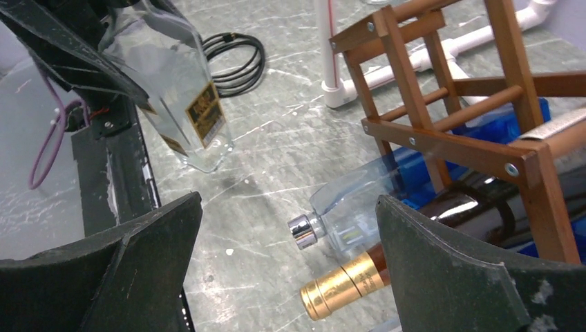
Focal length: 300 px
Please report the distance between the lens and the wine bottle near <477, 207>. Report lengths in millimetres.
The wine bottle near <477, 207> lies at roughly 226 mm from the camera.
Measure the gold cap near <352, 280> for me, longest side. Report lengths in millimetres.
The physical length of the gold cap near <352, 280> comes to roughly 61 mm.
